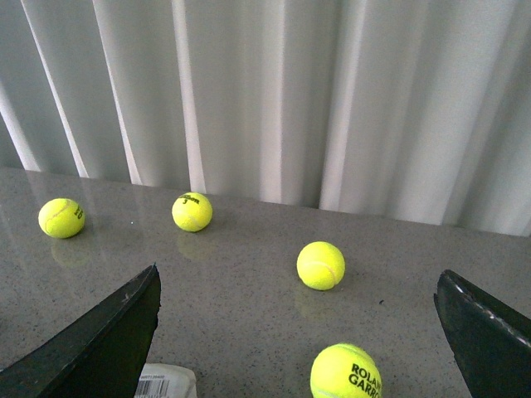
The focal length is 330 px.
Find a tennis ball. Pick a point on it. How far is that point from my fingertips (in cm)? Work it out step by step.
Where the fingertips would meet: at (291, 277), depth: about 10.0 cm
Tennis ball: at (345, 372), depth: about 29.8 cm
Forward = object depth - fingertip depth = 29.8 - 10.0 = 19.8 cm
Right of the fingertips: about 6.5 cm
Down from the fingertips: about 13.2 cm
Distance = sqrt(forward^2 + right^2 + down^2) = sqrt(19.8^2 + 6.5^2 + 13.2^2) = 24.7 cm
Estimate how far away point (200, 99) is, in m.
0.591
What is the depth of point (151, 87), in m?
0.630
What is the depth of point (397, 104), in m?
0.554
